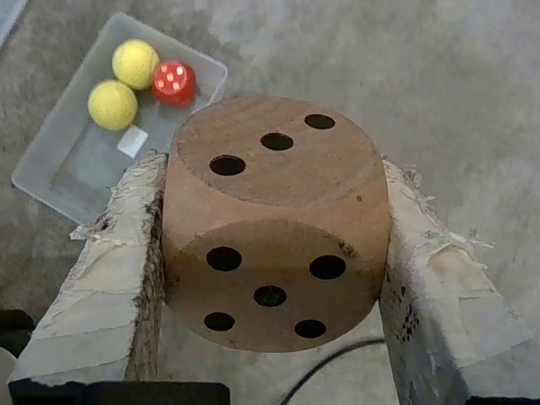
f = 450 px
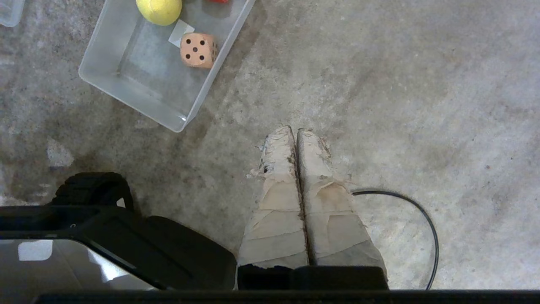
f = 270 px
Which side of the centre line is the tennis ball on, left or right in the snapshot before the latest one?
Left.
